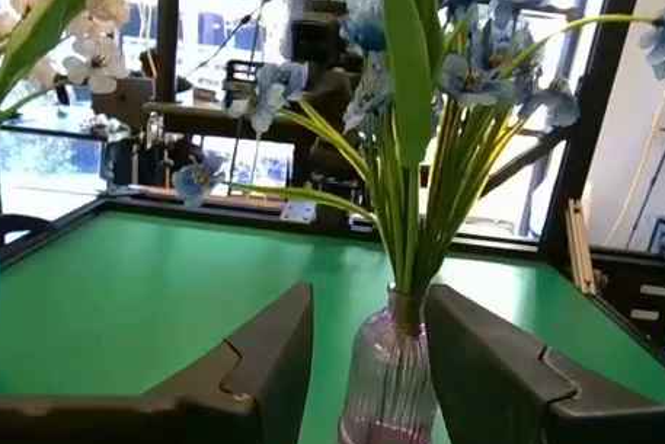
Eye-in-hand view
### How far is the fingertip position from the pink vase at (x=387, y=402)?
Estimated at 209 mm.

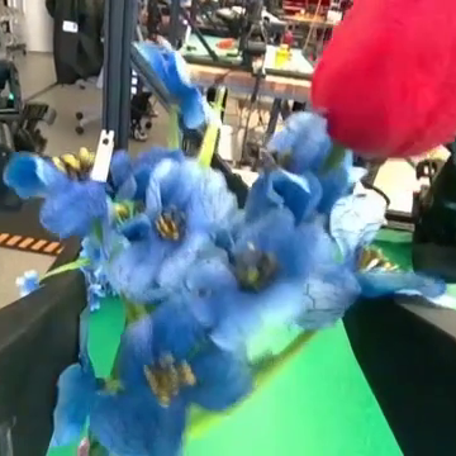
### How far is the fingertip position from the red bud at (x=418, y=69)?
Estimated at 69 mm.

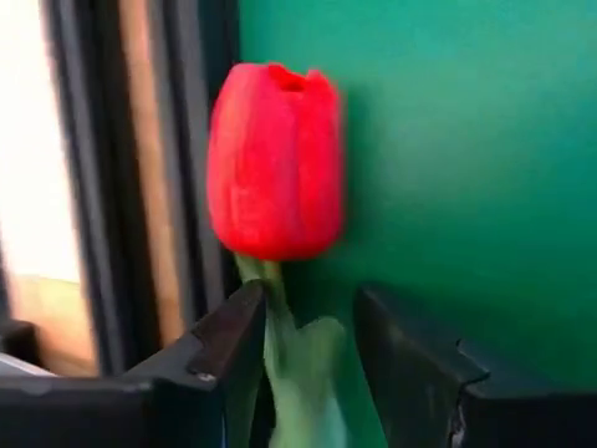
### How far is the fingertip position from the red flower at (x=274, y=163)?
Estimated at 38 mm.

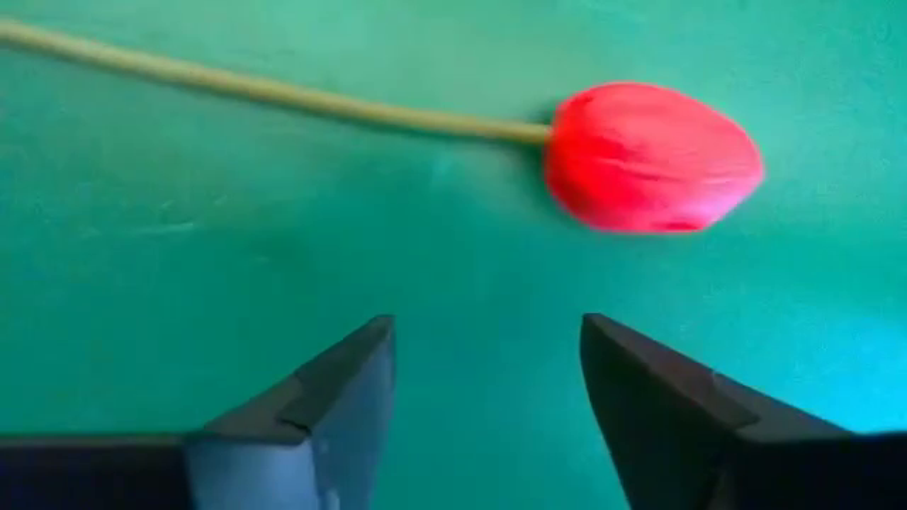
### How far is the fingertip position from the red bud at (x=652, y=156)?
Estimated at 57 mm.

